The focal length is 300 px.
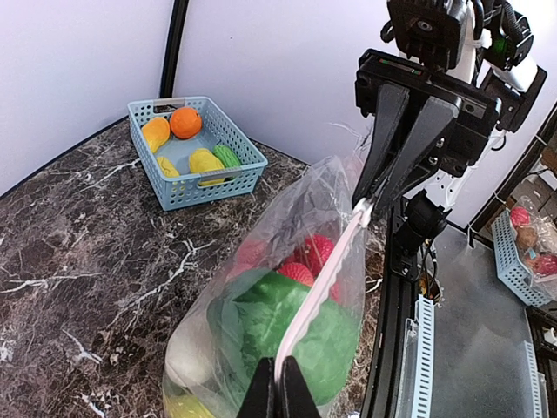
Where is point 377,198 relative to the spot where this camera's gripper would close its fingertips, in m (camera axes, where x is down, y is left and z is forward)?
(-0.061, -0.058, 0.071)

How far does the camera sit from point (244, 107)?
2.636 feet

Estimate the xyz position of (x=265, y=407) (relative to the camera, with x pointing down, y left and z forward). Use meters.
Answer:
(0.049, 0.002, 0.063)

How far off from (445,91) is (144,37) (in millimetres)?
744

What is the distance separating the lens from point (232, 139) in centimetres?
63.7

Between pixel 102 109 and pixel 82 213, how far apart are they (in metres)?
0.318

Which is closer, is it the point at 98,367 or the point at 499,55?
the point at 499,55

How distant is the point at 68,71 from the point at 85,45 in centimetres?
6.7

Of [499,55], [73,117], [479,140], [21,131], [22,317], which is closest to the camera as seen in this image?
[479,140]

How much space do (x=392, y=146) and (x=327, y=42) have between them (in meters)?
0.588

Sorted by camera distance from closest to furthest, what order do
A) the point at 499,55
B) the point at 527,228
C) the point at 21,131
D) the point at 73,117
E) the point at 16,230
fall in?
the point at 499,55, the point at 16,230, the point at 21,131, the point at 73,117, the point at 527,228

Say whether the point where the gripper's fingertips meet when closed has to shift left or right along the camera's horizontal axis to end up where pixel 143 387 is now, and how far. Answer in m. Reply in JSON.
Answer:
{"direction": "left", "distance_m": 0.157}

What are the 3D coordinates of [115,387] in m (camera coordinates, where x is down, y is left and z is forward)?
(0.213, 0.188, 0.282)

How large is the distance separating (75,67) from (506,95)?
807 mm

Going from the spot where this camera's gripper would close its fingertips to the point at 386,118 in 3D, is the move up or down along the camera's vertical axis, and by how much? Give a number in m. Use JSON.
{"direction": "up", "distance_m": 0.108}

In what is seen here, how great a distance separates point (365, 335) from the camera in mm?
437

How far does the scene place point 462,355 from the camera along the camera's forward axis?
0.444 m

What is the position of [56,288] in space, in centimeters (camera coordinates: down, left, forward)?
(11.2, 30.7, 34.0)

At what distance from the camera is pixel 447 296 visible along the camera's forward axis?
1.806 feet

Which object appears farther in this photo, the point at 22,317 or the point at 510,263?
the point at 510,263

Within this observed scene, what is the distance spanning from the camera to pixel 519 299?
61.3cm

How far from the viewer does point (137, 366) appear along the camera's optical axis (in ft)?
1.022

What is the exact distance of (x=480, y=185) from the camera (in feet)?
2.241

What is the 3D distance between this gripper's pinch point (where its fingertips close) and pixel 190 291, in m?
0.351

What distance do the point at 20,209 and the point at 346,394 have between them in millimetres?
614

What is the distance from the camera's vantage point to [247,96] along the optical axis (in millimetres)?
780
